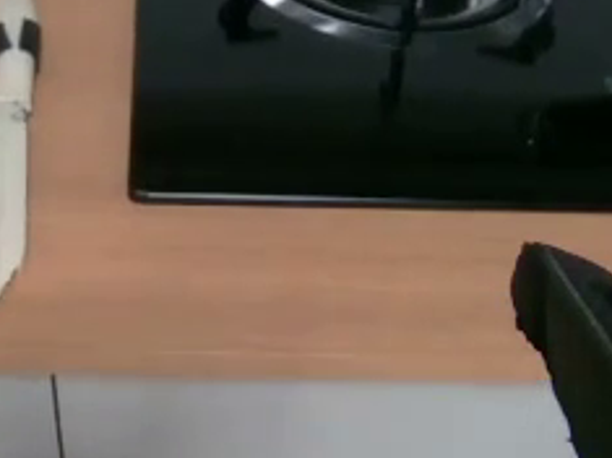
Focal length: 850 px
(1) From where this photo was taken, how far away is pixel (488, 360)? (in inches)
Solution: 14.8 inches
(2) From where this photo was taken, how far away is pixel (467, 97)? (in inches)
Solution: 19.8 inches
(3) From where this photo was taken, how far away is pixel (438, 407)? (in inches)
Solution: 14.8 inches
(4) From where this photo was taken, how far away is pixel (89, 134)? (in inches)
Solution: 17.3 inches
